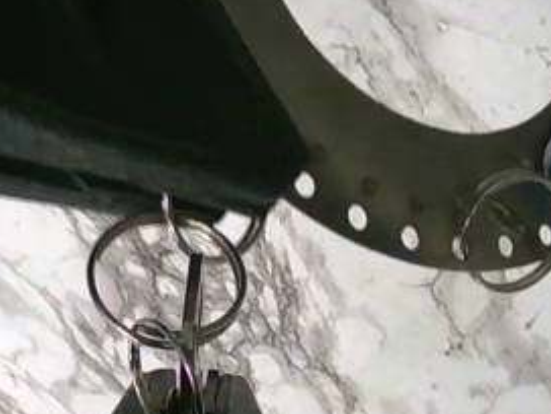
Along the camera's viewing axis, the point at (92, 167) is 4in out.
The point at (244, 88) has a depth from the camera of 5in.
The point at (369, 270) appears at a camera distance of 18in.
